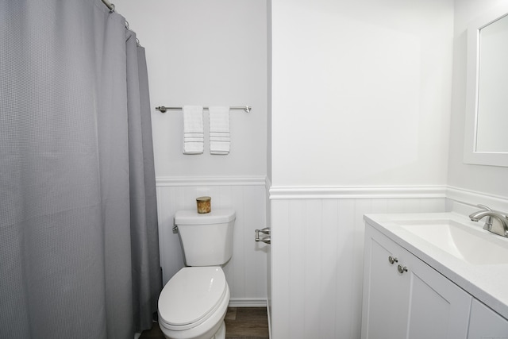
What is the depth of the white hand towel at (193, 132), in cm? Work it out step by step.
Endpoints: (192, 105), (193, 154)
Actual size ≈ 35.2 cm
Size in the image = √((193 - 192)² + (154 - 105)²) = 49 px
Focal length ≈ 210 px
Distance = focal length · actual size / size in the image = 210 · 35.2 / 49 = 150.9 cm
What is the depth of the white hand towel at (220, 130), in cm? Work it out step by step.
Endpoints: (219, 105), (220, 154)
Actual size ≈ 35.4 cm
Size in the image = √((220 - 219)² + (154 - 105)²) = 49 px
Distance = focal length · actual size / size in the image = 210 · 35.4 / 49 = 151.7 cm
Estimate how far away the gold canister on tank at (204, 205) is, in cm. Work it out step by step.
Endpoints: (203, 196), (203, 214)
Actual size ≈ 12.5 cm
Size in the image = 214 - 196 = 18 px
Distance = focal length · actual size / size in the image = 210 · 12.5 / 18 = 145.8 cm
